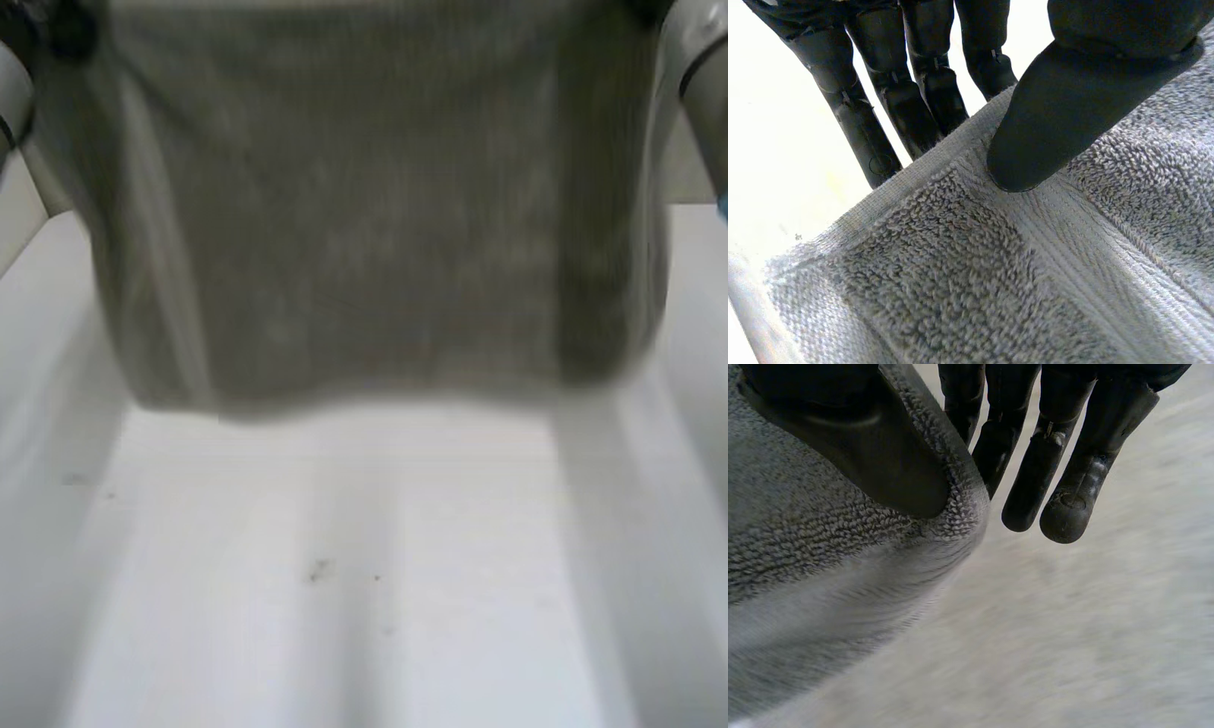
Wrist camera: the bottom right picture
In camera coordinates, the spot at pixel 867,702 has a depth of 50 cm.
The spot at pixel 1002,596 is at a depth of 53 cm.
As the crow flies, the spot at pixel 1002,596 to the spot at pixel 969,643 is 10 cm.
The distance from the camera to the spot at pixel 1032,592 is 53 cm.
